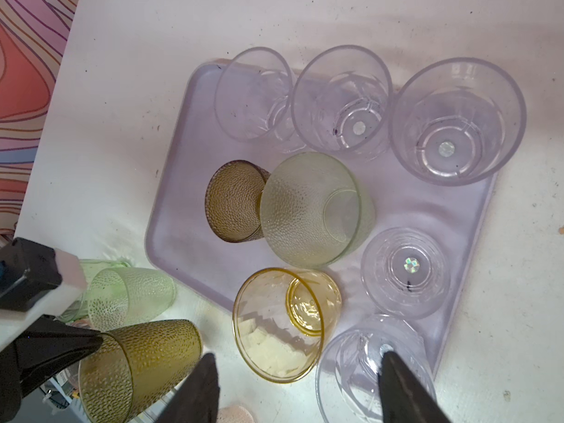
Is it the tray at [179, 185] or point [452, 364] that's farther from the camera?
The tray at [179, 185].
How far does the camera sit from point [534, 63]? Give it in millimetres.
255mm.
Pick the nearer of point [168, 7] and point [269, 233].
Point [269, 233].
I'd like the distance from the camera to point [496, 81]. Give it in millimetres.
196mm.
